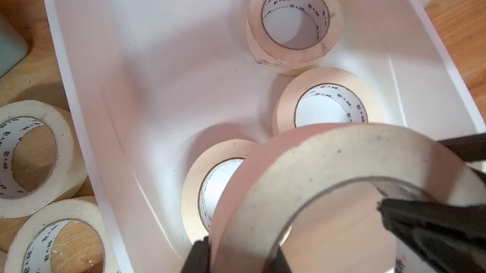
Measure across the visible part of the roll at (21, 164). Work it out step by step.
Real size ~ 11.3 cm
Opposite edges: (5, 106), (35, 212)
Size in pixels = sqrt((35 - 5)**2 + (212 - 106)**2) = 110 px
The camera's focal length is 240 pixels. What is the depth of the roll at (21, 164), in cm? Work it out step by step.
Distance = focal length * real size / size in pixels = 240 * 11.3 / 110 = 24.7 cm
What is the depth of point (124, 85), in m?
0.297
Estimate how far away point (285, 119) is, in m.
0.258
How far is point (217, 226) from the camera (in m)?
0.083
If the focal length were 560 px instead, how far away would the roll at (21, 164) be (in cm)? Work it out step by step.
Distance = focal length * real size / size in pixels = 560 * 11.3 / 110 = 57.5 cm
